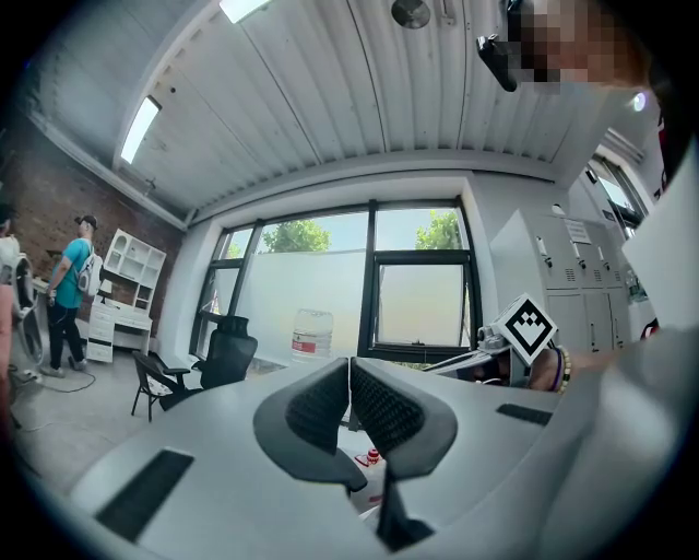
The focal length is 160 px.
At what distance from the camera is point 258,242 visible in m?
2.376

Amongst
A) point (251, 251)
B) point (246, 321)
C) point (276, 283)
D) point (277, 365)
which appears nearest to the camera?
point (246, 321)

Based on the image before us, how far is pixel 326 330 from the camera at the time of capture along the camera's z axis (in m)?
1.001

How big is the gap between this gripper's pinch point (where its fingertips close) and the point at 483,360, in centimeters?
17.2

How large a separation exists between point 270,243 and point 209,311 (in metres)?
1.675

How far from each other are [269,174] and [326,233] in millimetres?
1232

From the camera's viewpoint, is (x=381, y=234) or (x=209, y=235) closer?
(x=381, y=234)

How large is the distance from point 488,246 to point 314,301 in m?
1.770

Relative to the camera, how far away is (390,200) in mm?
1910

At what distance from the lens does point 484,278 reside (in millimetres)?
1188

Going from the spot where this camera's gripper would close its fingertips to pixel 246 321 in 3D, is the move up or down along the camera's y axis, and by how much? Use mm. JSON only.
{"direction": "down", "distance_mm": 323}

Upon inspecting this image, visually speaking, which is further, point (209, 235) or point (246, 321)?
point (209, 235)

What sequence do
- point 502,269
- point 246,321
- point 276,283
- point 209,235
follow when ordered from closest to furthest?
point 502,269
point 246,321
point 276,283
point 209,235

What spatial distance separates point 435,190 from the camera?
5.374ft

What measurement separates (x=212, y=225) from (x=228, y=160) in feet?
4.678

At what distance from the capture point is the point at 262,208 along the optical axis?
7.197 ft

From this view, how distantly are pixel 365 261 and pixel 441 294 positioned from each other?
0.839 m

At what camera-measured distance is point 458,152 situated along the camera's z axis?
135.2 cm

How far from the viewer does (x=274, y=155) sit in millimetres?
1695

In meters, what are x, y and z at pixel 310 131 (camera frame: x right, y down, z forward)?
(-0.417, -1.586, 1.409)

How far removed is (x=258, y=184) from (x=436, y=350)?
3.096 metres

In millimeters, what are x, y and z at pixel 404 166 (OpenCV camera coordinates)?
(597, -1210, 1535)

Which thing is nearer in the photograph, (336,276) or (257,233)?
(336,276)

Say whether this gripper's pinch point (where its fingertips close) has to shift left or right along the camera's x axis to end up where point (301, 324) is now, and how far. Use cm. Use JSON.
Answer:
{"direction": "left", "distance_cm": 30.3}

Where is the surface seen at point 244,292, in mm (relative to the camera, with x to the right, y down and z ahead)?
(-1503, 199, 2121)

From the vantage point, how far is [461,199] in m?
1.584

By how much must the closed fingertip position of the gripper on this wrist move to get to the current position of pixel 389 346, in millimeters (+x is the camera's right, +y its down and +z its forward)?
(360, 570, 1326)
